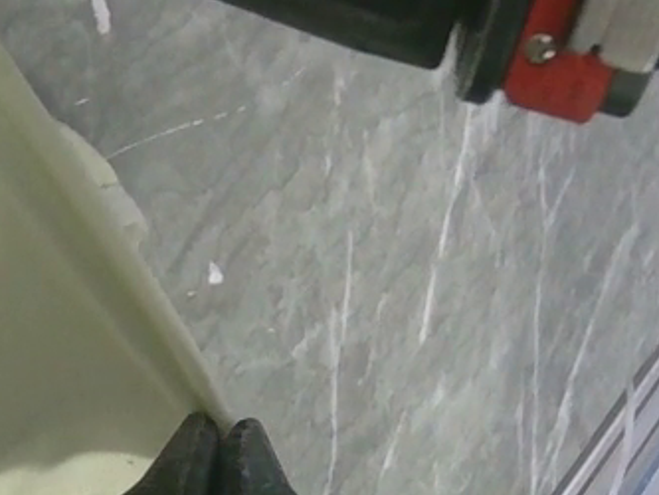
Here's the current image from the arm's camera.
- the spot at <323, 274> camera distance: 0.241 m.
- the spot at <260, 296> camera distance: 0.223 m.
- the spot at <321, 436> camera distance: 0.253 m.
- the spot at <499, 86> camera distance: 0.071 m.
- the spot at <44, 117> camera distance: 0.163 m.
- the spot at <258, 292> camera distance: 0.223 m.
